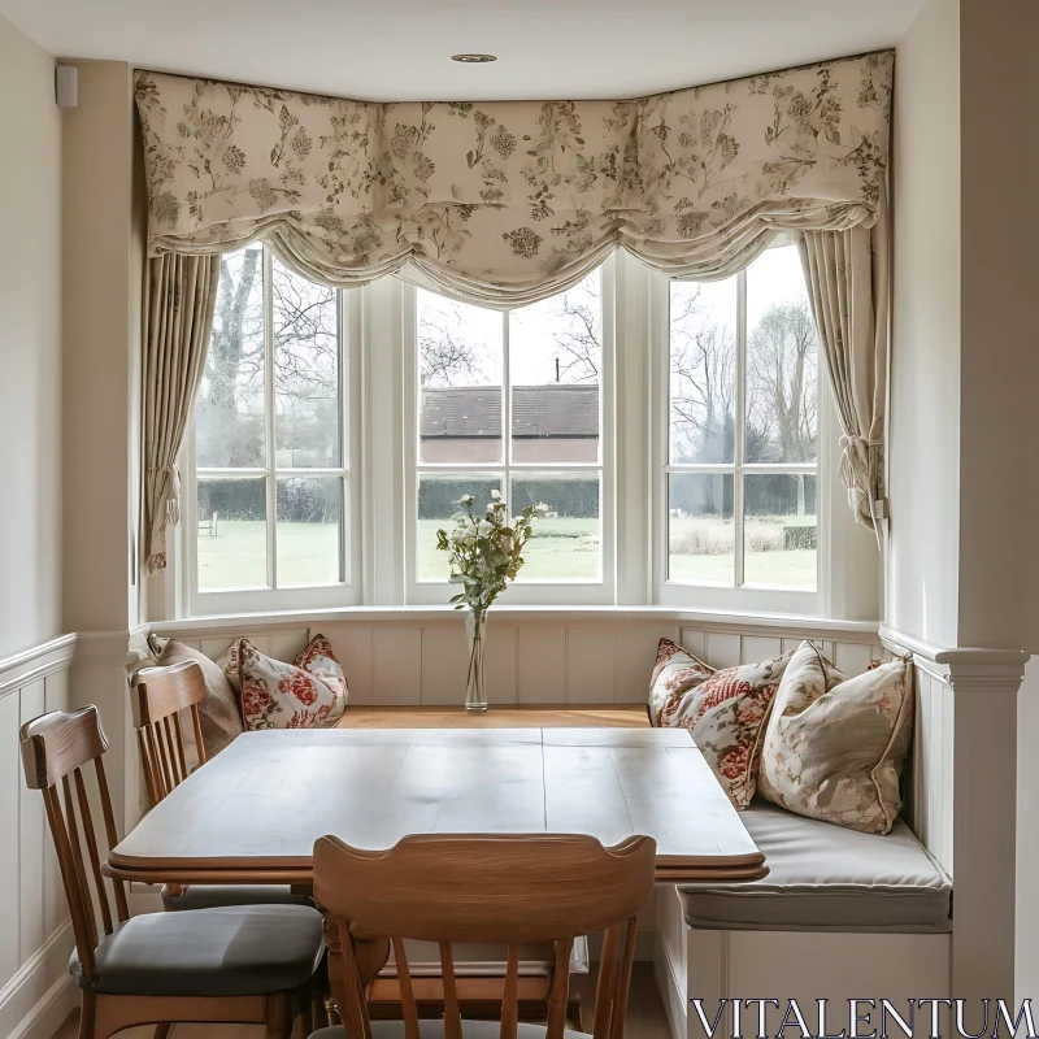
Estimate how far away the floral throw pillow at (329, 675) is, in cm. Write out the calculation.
Edges: (310, 640), (338, 720)
Real size: about 28.9 cm
Apparent size = sqrt((338 - 310)^2 + (720 - 640)^2) = 85 px
Focal length: about 1100 px
Depth = focal length * real size / apparent size = 1100 * 28.9 / 85 = 374.0 cm
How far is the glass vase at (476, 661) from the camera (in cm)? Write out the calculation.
Edges: (476, 610), (475, 712)
Real size: about 34.3 cm
Apparent size = sqrt((476 - 475)^2 + (712 - 610)^2) = 102 px
Depth = focal length * real size / apparent size = 1100 * 34.3 / 102 = 369.9 cm
